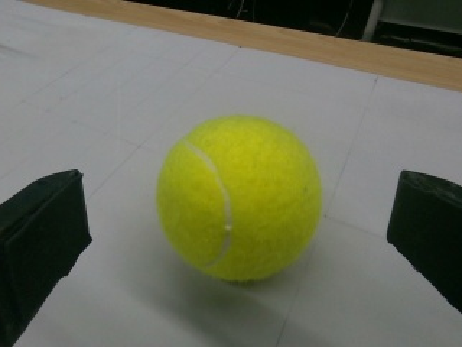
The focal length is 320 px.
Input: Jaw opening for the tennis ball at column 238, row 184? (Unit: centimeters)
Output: Best guess: 6.1 cm.
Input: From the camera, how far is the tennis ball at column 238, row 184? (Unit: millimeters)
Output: 100 mm from the camera.
